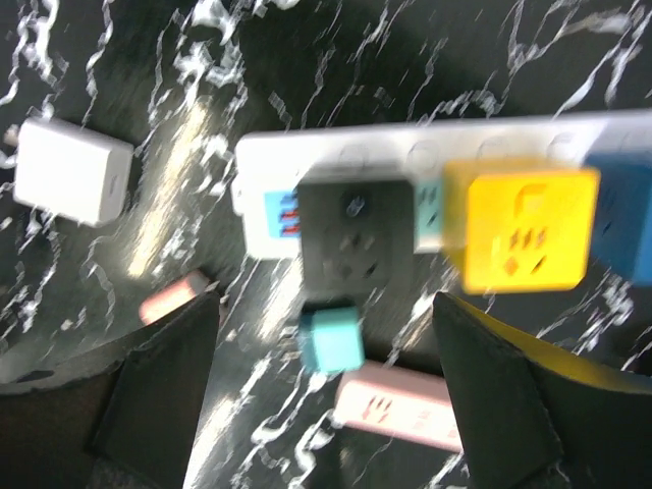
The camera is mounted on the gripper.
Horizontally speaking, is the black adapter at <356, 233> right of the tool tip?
yes
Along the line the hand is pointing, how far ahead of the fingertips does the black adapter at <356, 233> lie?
51 millimetres
